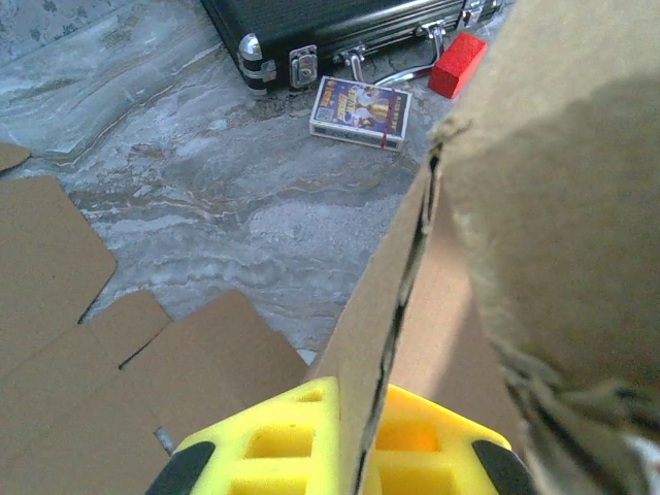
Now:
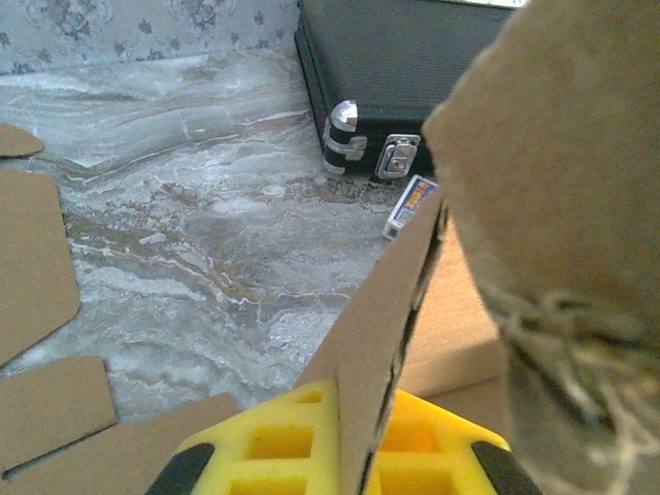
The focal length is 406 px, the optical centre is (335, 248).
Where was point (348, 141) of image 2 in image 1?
[260, 67]
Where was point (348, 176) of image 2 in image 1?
[271, 93]
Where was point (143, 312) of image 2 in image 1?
[159, 243]
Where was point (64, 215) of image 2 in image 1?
[70, 195]
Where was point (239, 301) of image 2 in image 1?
[221, 215]
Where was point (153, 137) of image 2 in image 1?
[105, 110]
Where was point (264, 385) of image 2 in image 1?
[257, 262]
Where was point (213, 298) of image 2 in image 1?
[203, 218]
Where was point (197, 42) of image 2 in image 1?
[100, 3]
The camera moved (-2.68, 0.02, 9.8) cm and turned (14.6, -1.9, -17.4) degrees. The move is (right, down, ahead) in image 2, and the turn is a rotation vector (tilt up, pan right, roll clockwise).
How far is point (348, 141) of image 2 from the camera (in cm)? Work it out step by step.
Match in image 1: (260, 67)
Lens distortion: small
Without the rotation = (260, 67) rotated by (-14.6, 1.9, 17.4) degrees = (317, 169)
Parallax in x = 317 - 348 = -31 px
Pixels from centre = 317 - 335 = -18 px
Depth = (focal length * move right - pixels from centre * move ahead) / parallax = (406 * (-2.68) - (-18) * 9.8) / (-31) = (-1088.08 - (-176.4)) / (-31) = -911.68 / (-31) = 29.4 cm
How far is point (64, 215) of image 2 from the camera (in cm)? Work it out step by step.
Match in image 1: (70, 195)
Lens distortion: small
Without the rotation = (70, 195) rotated by (-14.6, 1.9, 17.4) degrees = (106, 226)
Parallax in x = 106 - 64 = 42 px
Pixels from centre = 106 - 335 = -229 px
Depth = (focal length * move right - pixels from centre * move ahead) / parallax = (406 * (-2.68) - (-229) * 9.8) / 42 = (-1088.08 - (-2244.2)) / 42 = 1156.12 / 42 = 27.5 cm
